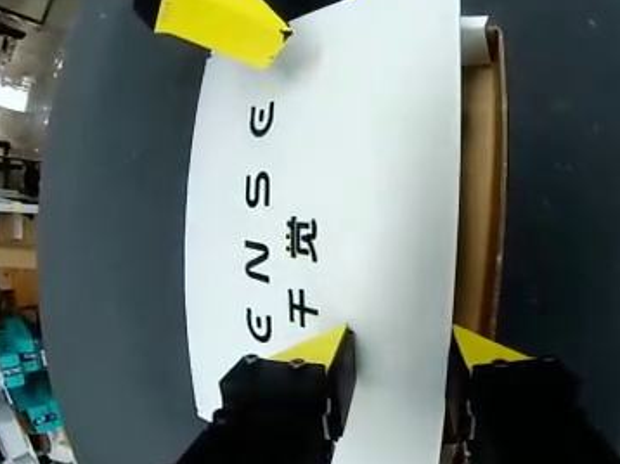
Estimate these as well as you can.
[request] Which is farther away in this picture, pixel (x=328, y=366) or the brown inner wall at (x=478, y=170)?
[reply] The brown inner wall at (x=478, y=170).
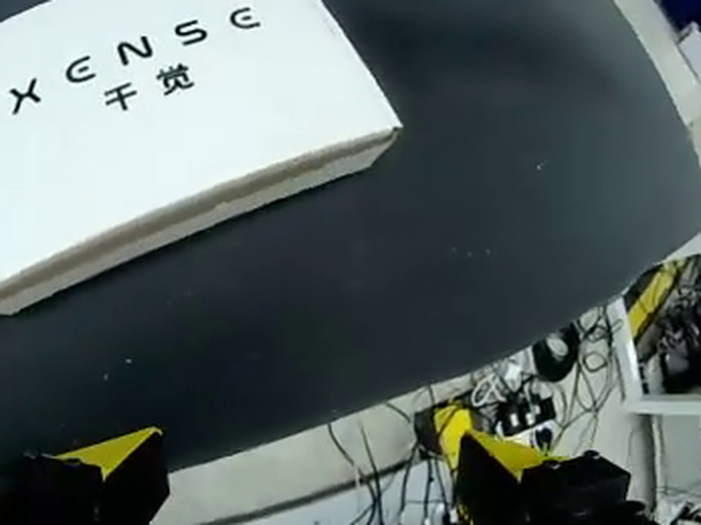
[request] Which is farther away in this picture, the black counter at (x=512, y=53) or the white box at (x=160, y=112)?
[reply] The black counter.
